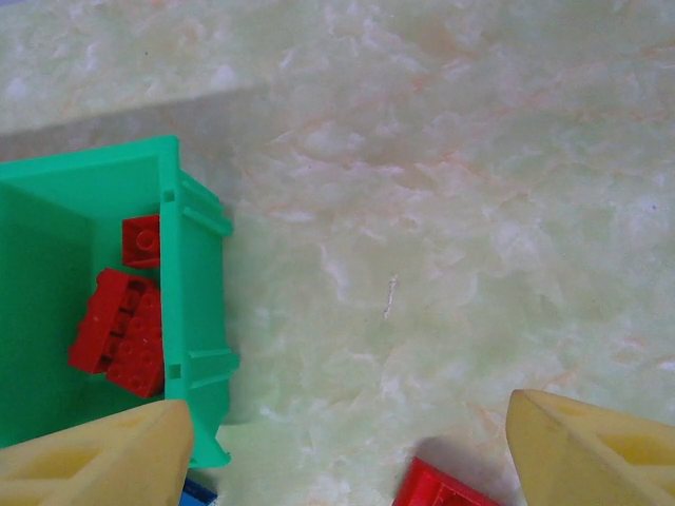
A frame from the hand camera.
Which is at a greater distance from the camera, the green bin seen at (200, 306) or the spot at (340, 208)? the spot at (340, 208)
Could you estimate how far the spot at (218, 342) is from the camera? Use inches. 10.1 inches
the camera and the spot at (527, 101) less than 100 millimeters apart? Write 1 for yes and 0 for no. 0
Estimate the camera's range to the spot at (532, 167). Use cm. 26.5 centimeters
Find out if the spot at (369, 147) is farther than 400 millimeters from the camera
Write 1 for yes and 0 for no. 0
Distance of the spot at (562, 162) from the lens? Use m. 0.263 meters
